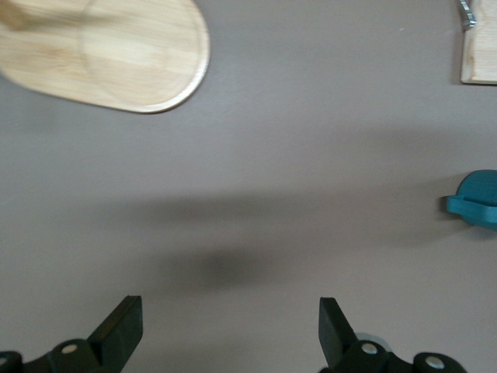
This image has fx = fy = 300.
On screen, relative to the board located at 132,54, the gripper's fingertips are lower.
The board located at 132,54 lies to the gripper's left.
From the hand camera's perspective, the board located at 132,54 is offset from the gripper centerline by 187 millimeters up.
